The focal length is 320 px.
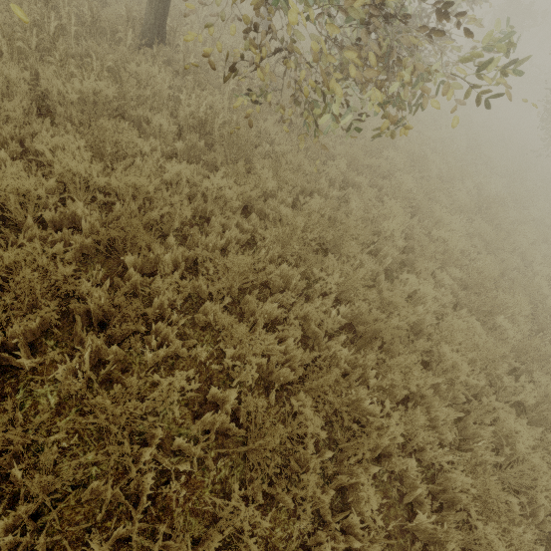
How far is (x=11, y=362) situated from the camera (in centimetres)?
276

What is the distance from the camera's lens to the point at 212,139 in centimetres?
559

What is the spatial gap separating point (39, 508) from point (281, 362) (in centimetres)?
221

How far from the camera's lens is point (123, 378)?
305cm

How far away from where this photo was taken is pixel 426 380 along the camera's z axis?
393 centimetres

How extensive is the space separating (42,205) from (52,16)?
4102 millimetres

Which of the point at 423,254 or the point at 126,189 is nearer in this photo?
the point at 126,189

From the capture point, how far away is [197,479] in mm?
2788

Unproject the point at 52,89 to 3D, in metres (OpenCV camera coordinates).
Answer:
(-3.04, -2.55, 4.45)

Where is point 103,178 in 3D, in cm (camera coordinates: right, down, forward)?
(-192, -109, 364)

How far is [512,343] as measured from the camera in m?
5.22

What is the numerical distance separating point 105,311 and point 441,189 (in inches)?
323

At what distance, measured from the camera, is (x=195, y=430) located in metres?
2.91

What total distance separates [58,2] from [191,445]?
27.0 feet

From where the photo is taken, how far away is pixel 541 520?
3.49 metres

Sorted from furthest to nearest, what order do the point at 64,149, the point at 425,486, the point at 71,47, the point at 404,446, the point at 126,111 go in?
the point at 71,47 > the point at 126,111 > the point at 64,149 > the point at 404,446 > the point at 425,486

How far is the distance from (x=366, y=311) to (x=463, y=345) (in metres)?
1.54

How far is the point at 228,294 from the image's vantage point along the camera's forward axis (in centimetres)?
408

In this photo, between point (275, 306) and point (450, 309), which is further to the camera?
point (450, 309)

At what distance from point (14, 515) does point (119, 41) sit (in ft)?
25.3

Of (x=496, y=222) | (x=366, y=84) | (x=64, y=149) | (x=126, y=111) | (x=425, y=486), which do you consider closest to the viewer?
(x=425, y=486)

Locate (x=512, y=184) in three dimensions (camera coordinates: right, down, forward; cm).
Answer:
(859, -328, 1106)

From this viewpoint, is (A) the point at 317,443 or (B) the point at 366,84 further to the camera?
(B) the point at 366,84
